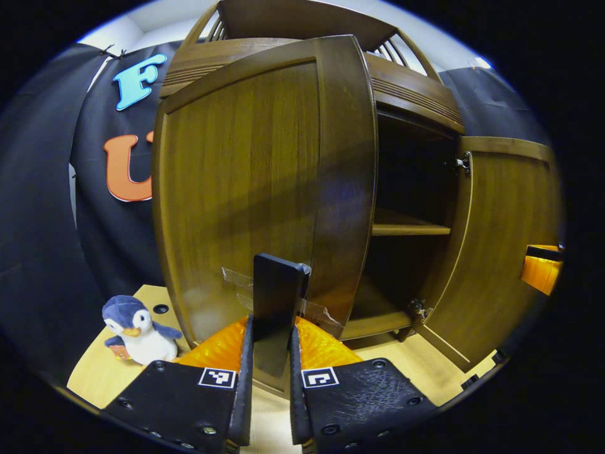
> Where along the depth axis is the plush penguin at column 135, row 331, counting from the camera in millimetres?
216
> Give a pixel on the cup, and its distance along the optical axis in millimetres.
cup not found
